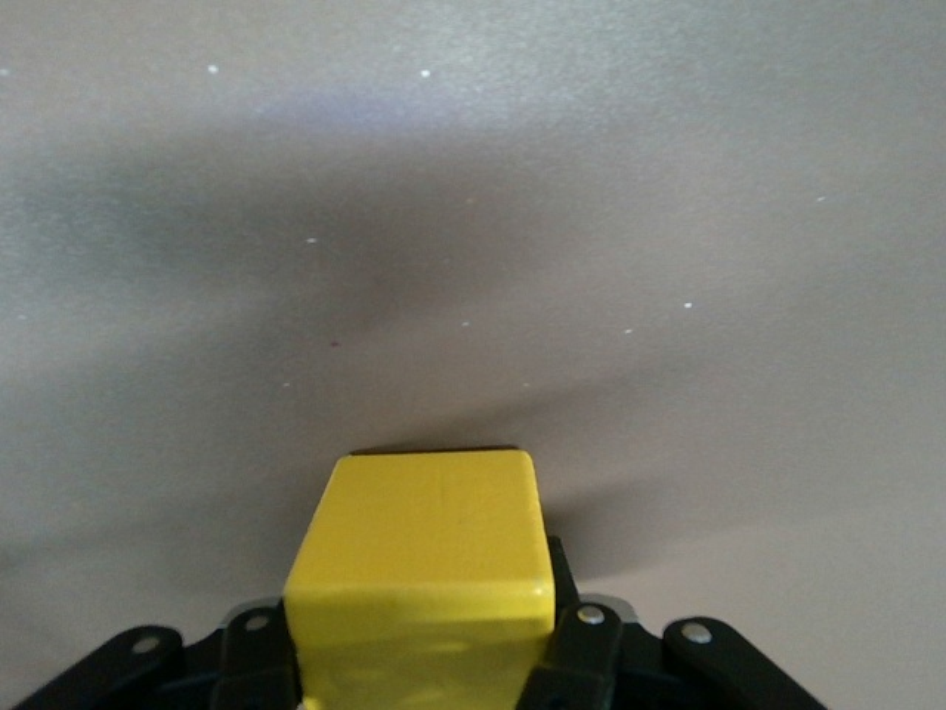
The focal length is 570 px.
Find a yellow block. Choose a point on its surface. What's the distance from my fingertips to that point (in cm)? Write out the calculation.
Where the fingertips would meet: at (439, 565), depth ~ 16.4 cm
Yellow block: at (419, 595), depth ~ 10.8 cm
Forward = object depth - fingertip depth = 10.8 - 16.4 = -5.6 cm
Right of the fingertips ~ 0.0 cm
Down from the fingertips ~ -1.5 cm
Distance = sqrt(forward**2 + right**2 + down**2) = sqrt((-5.6)**2 + 0.0**2 + (-1.5)**2) = 5.8 cm
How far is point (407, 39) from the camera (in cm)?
11.7
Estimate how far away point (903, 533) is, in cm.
17.4
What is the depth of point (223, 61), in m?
0.115
